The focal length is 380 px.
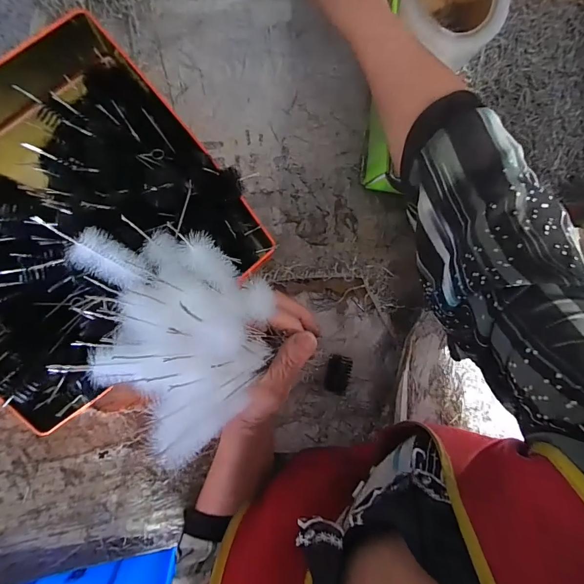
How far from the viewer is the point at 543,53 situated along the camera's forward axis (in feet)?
1.369

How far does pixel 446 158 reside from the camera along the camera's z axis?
0.259 m

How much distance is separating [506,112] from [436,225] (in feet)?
0.791

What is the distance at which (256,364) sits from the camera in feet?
0.801

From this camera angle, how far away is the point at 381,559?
0.657ft

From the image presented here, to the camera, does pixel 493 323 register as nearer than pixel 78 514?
Yes

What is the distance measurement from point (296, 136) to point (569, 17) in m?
0.351

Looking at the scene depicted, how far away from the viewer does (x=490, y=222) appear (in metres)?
0.239

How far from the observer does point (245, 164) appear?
1.259 ft

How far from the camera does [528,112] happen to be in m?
0.412

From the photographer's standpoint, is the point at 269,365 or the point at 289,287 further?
the point at 289,287

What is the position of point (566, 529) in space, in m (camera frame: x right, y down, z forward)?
(0.114, 0.099, 0.156)

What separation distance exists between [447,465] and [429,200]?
7.18 inches

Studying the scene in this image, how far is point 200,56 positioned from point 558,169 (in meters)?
0.405

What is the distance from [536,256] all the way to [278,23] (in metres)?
0.346

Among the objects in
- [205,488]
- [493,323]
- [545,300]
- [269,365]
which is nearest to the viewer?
[545,300]

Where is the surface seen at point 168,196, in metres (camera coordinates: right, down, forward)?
(-0.102, -0.079, 0.310)

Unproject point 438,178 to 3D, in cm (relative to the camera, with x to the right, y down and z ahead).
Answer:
(10.3, -7.9, 26.3)

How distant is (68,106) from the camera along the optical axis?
0.291 meters

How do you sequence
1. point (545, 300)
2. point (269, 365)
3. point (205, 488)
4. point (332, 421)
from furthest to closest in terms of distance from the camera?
point (332, 421), point (205, 488), point (269, 365), point (545, 300)

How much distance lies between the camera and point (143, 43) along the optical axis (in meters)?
0.364

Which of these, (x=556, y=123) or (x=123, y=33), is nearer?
(x=123, y=33)

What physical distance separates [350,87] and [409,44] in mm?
141
